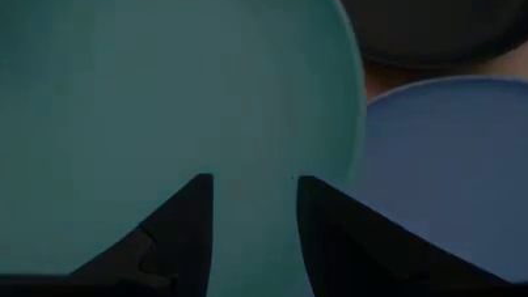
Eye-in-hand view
1. Do I correct left or right to get aligned with the blue plate seen at (501, 173)?
a. left b. right
b. right
2. Guess how far the blue plate seen at (501, 173) is from the lens.
a. 26 cm b. 14 cm
a. 26 cm
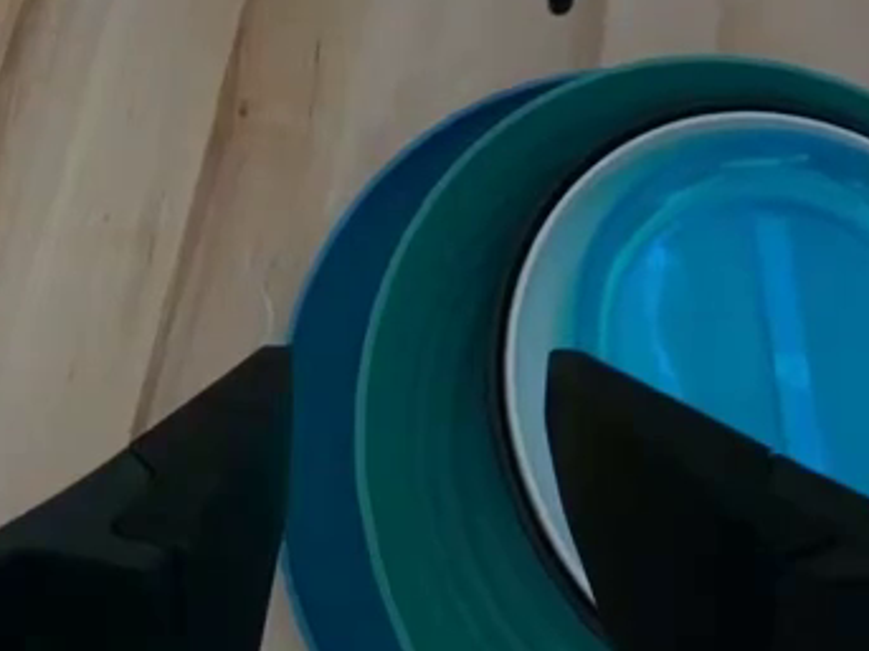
3. Do I correct left or right to get aligned with the blue plate seen at (340, 611)?
a. left b. right
a. left
4. Guess how far the blue plate seen at (340, 611) is from the lens.
a. 3 cm b. 12 cm c. 6 cm d. 24 cm
d. 24 cm
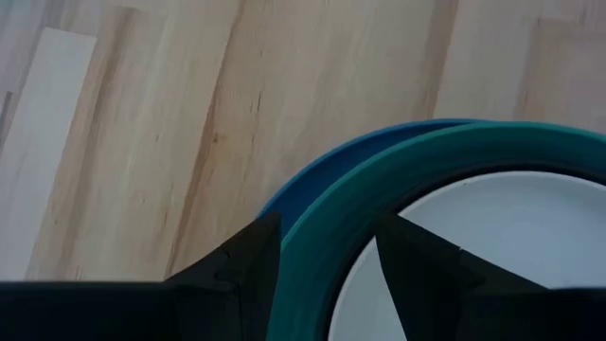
5. Guess how far the blue plate seen at (316, 176) is from the lens.
a. 7 cm b. 11 cm c. 17 cm d. 5 cm
c. 17 cm
